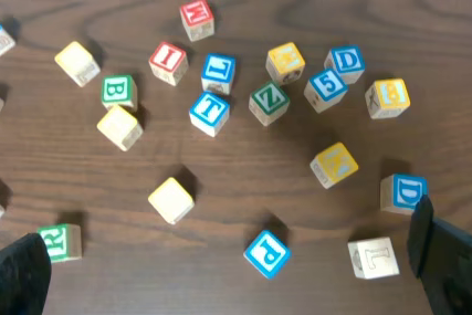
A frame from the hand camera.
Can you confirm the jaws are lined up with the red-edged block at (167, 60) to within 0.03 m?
No

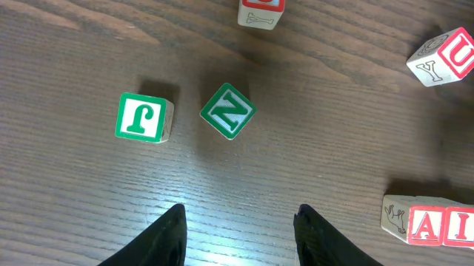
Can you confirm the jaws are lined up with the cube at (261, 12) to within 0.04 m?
No

